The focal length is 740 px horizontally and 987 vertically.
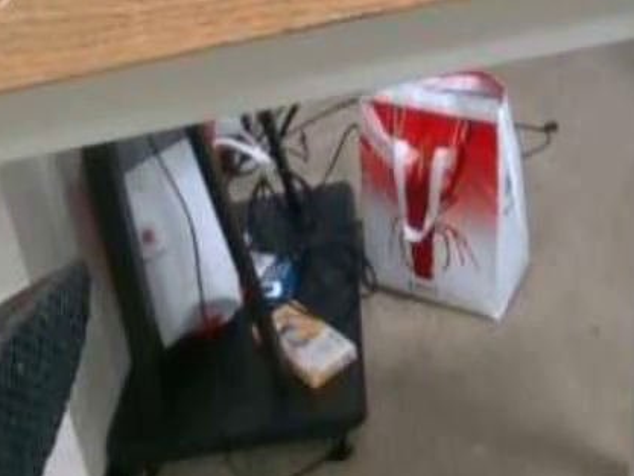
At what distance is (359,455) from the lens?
116.2 cm

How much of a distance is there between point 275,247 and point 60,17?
1.273 meters

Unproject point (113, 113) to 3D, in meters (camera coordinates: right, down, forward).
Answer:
(-0.063, -0.029, 0.229)

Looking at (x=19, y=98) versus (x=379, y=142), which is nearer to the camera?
(x=19, y=98)

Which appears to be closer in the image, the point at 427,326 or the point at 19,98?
the point at 19,98

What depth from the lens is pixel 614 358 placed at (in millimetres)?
1188

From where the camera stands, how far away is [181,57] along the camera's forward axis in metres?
0.211

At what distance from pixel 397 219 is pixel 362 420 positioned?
0.356 metres

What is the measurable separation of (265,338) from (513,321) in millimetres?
455

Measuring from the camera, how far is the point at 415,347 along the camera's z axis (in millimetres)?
1312

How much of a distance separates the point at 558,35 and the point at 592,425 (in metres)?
0.981

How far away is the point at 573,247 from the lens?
1423 millimetres

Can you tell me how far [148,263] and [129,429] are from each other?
20.8 centimetres

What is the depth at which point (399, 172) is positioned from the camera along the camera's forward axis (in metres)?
1.332

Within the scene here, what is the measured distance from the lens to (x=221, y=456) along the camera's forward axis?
122.4 centimetres

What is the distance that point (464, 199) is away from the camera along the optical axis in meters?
1.277

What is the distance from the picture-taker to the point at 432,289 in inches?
53.39

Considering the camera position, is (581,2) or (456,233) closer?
(581,2)

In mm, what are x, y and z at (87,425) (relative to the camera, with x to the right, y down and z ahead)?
(-350, 215, 1129)

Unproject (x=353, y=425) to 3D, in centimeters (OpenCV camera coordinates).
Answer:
(5.5, 21.0, 110.1)

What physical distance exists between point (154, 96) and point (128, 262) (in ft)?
3.015
